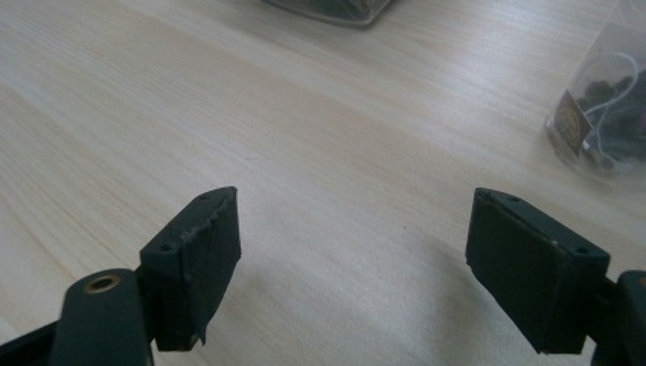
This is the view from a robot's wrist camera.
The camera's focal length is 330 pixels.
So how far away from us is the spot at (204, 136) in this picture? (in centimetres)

Roughly 14.4 cm from the viewpoint.

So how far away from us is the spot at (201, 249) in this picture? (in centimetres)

Roughly 6.9 cm from the viewpoint.

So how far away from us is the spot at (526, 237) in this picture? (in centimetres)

Roughly 7.0 cm from the viewpoint.

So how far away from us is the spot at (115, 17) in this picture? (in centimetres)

Roughly 19.5 cm from the viewpoint.

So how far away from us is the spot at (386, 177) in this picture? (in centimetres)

Roughly 13.1 cm from the viewpoint.

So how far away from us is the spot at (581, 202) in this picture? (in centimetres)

Roughly 12.3 cm from the viewpoint.

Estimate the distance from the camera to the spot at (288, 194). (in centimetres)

I'd estimate 12.8 cm.

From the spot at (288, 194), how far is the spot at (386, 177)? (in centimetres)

Approximately 3.9 cm.

